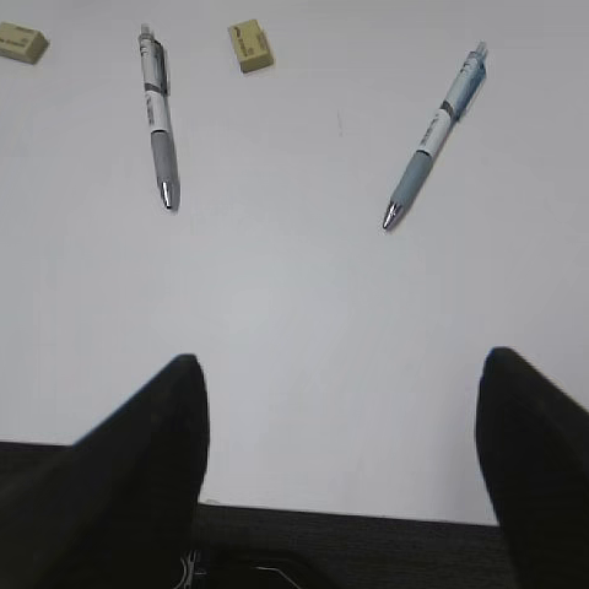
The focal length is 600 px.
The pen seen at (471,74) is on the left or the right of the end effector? Right.
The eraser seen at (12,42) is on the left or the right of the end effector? Left.
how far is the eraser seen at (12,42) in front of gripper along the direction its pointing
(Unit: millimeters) That'd be 351 mm.
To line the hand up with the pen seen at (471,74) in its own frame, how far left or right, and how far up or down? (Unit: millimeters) To center the pen seen at (471,74) on the tool axis, the gripper moves 87 mm to the right and 29 mm up.
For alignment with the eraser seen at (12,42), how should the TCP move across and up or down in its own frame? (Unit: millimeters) The gripper should go 220 mm to the left and 44 mm up.
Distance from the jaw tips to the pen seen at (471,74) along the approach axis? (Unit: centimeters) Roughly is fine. I'd say 30 cm.
